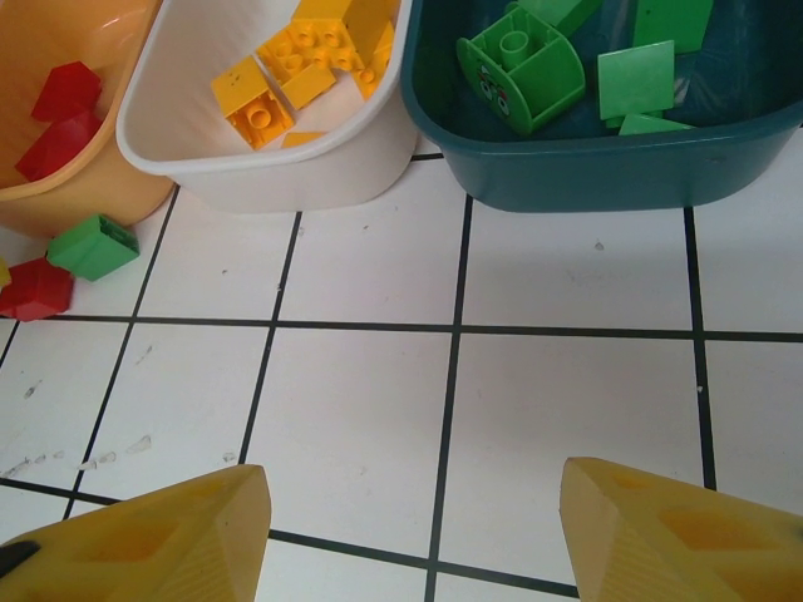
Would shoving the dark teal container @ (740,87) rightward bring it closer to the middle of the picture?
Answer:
no
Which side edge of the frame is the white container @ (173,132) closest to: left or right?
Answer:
left
